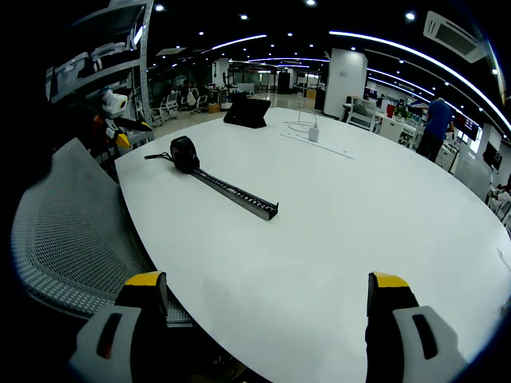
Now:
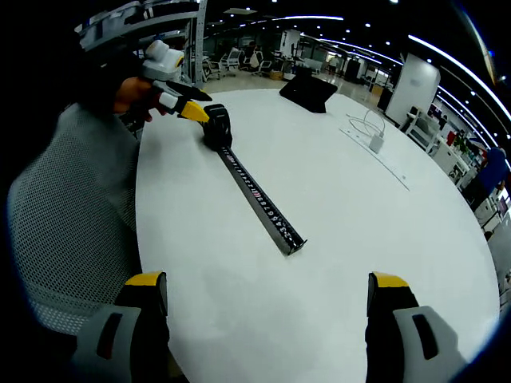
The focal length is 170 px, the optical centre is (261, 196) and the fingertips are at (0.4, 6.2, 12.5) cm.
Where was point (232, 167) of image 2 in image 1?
[207, 180]
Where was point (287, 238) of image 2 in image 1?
[265, 208]
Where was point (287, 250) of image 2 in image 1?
[268, 217]
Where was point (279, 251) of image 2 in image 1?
[261, 220]
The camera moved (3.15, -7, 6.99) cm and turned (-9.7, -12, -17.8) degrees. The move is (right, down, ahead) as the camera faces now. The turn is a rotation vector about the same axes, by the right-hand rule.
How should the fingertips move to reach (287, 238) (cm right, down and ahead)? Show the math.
Same point in image 1: (265, 208)
Lens distortion: small
Corrected for the turn = (265, 208) rotated by (9.7, 12, 17.8) degrees = (301, 186)
Parallax in y = 186 - 238 = -52 px
Pixels from centre = 186 - 196 = -10 px
Depth = (focal length * move down - pixels from centre * move ahead) / parallax = (170 * (-7) - (-10) * 6.99) / (-52) = (-1190 - (-69.9)) / (-52) = -1120.1 / (-52) = 21.5 cm
Right of the camera: about 3.4 cm
Down from the camera: about 5.6 cm
From the fingertips = (right, down, depth) - fingertips = (3.4, 5.6, 21.5) - (0.4, 6.2, 12.5) = (3.0, -0.6, 9.0) cm
Between the fingers? no
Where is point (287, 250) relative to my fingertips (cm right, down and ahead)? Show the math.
Same point in image 1: (268, 217)
Lens distortion: small
Corrected for the turn = (268, 217) rotated by (9.7, 12, 17.8) degrees = (301, 195)
Parallax in y = 195 - 250 = -55 px
Pixels from centre = 195 - 196 = -1 px
Depth = (focal length * move down - pixels from centre * move ahead) / parallax = (170 * (-7) - (-1) * 6.99) / (-55) = (-1190 - (-6.99)) / (-55) = -1183.01 / (-55) = 21.5 cm
Right of the camera: about 3.5 cm
Down from the camera: about 7.2 cm
From the fingertips = (right, down, depth) - fingertips = (3.5, 7.2, 21.5) - (0.4, 6.2, 12.5) = (3.1, 1.0, 9.0) cm
Between the fingers? no
